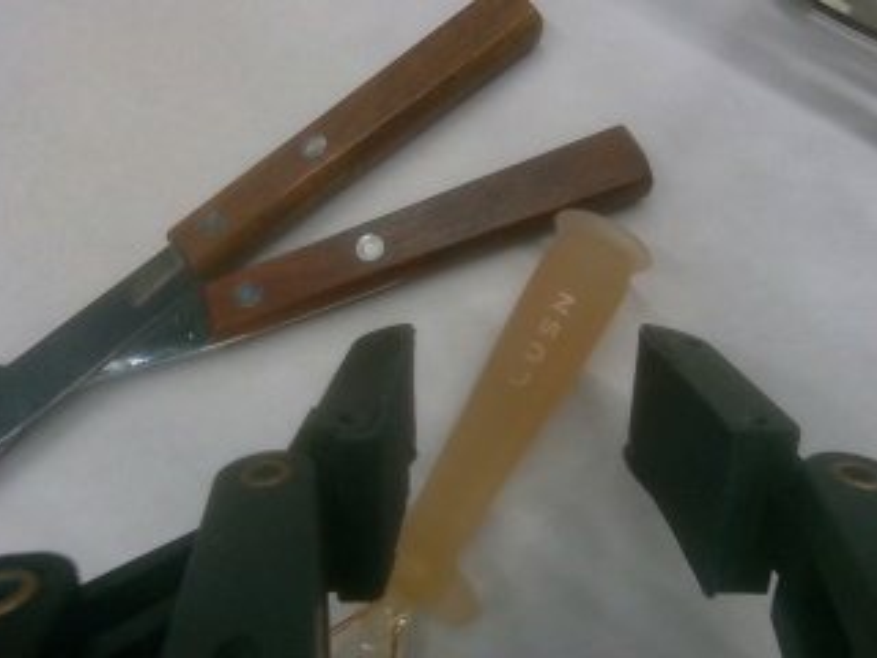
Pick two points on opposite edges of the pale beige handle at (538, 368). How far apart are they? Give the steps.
True size: about 7.8 cm
Opposite edges: (421, 604), (611, 223)
Size in pixels = sqrt((611 - 421)^2 + (604 - 223)^2) = 426 px
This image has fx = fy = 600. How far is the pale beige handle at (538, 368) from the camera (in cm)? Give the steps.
Depth = focal length * true size / size in pixels = 600 * 7.8 / 426 = 11.0 cm
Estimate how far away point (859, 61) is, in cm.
14.0
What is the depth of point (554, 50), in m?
0.146
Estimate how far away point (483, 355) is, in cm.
12.7
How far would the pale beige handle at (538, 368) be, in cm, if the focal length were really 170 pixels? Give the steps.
Depth = focal length * true size / size in pixels = 170 * 7.8 / 426 = 3.1 cm
